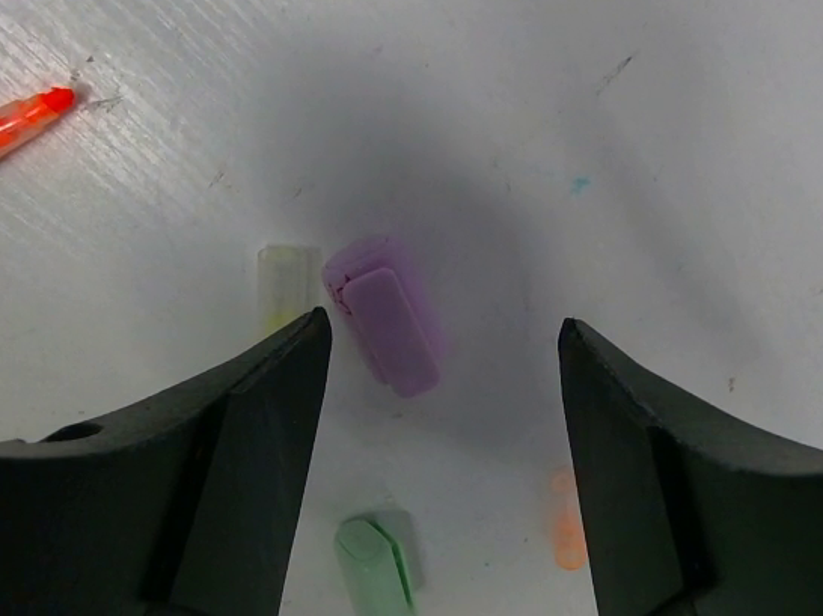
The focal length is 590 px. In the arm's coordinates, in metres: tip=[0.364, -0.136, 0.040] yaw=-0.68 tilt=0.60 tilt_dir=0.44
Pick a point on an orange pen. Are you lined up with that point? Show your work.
Orange pen: at (26, 119)
Where the gripper would land, going straight down: (420, 284)
Error right in the picture ≈ -0.091 m
Error up in the picture ≈ 0.052 m
Picture right, in the arm's axes = (cos(yaw), sin(yaw)) = (cos(-0.68), sin(-0.68)) = (0.778, -0.629)
Picture up, in the arm's axes = (-sin(yaw), cos(yaw)) = (0.629, 0.778)
Move = error right × picture right + error up × picture up = -0.091 × (0.778, -0.629) + 0.052 × (0.629, 0.778) = (-0.038, 0.098) m
Target = tip + move = (0.364, -0.136) + (-0.038, 0.098) = (0.326, -0.038) m
Length of the move = √((-0.038)² + 0.098²) = 0.105 m
Lined up (within 0.02 m)? 0.105 ≥ 0.02, so no
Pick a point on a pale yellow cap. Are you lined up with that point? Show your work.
Pale yellow cap: at (287, 285)
Where the gripper would land, going straight down: (420, 284)
Error right in the picture ≈ -0.039 m
Error up in the picture ≈ 0.003 m
Picture right, in the arm's axes = (cos(yaw), sin(yaw)) = (cos(-0.68), sin(-0.68)) = (0.778, -0.629)
Picture up, in the arm's axes = (-sin(yaw), cos(yaw)) = (0.629, 0.778)
Move = error right × picture right + error up × picture up = -0.039 × (0.778, -0.629) + 0.003 × (0.629, 0.778) = (-0.028, 0.027) m
Target = tip + move = (0.364, -0.136) + (-0.028, 0.027) = (0.336, -0.109) m
Length of the move = √((-0.028)² + 0.027²) = 0.039 m
Lined up (within 0.02 m)? 0.039 ≥ 0.02, so no
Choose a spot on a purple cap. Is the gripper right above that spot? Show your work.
Purple cap: at (383, 312)
Where the gripper would land, going straight down: (420, 284)
Error right in the picture ≈ -0.014 m
Error up in the picture ≈ -0.001 m
Picture right, in the arm's axes = (cos(yaw), sin(yaw)) = (cos(-0.68), sin(-0.68)) = (0.778, -0.629)
Picture up, in the arm's axes = (-sin(yaw), cos(yaw)) = (0.629, 0.778)
Move = error right × picture right + error up × picture up = -0.014 × (0.778, -0.629) + (-0.001) × (0.629, 0.778) = (-0.012, 0.008) m
Target = tip + move = (0.364, -0.136) + (-0.012, 0.008) = (0.352, -0.128) m
Length of the move = √((-0.012)² + 0.008²) = 0.014 m
Lined up (within 0.02 m)? 0.014 < 0.02, so yes
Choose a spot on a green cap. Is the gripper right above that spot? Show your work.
Green cap: at (377, 565)
Where the gripper would land, going straight down: (420, 284)
Error right in the picture ≈ -0.019 m
Error up in the picture ≈ -0.089 m
Picture right, in the arm's axes = (cos(yaw), sin(yaw)) = (cos(-0.68), sin(-0.68)) = (0.778, -0.629)
Picture up, in the arm's axes = (-sin(yaw), cos(yaw)) = (0.629, 0.778)
Move = error right × picture right + error up × picture up = -0.019 × (0.778, -0.629) + (-0.089) × (0.629, 0.778) = (-0.071, -0.057) m
Target = tip + move = (0.364, -0.136) + (-0.071, -0.057) = (0.293, -0.193) m
Length of the move = √((-0.071)² + (-0.057)²) = 0.091 m
Lined up (within 0.02 m)? 0.091 ≥ 0.02, so no
